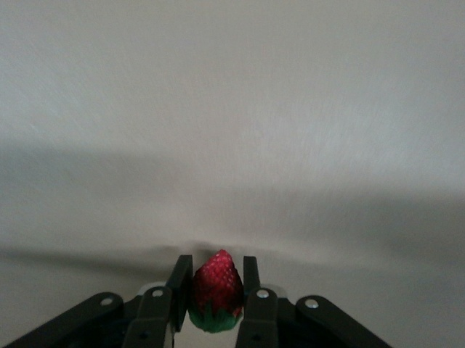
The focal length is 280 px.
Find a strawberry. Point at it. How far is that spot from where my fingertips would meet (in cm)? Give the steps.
Where the fingertips would meet: pixel (217, 283), depth ≈ 16.4 cm
Strawberry: pixel (216, 291), depth ≈ 13.4 cm
Forward = object depth - fingertip depth = 13.4 - 16.4 = -3.0 cm
Right of the fingertips ≈ 0.2 cm
Down from the fingertips ≈ -0.8 cm
Distance = sqrt(forward^2 + right^2 + down^2) = sqrt((-3.0)^2 + 0.2^2 + (-0.8)^2) = 3.1 cm
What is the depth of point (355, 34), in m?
0.17
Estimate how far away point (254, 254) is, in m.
0.18
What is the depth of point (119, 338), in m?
0.11
